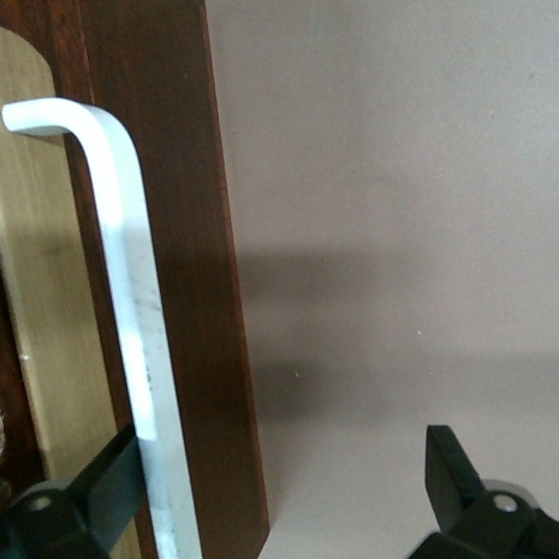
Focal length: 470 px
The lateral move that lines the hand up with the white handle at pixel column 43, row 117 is 0.064 m left.
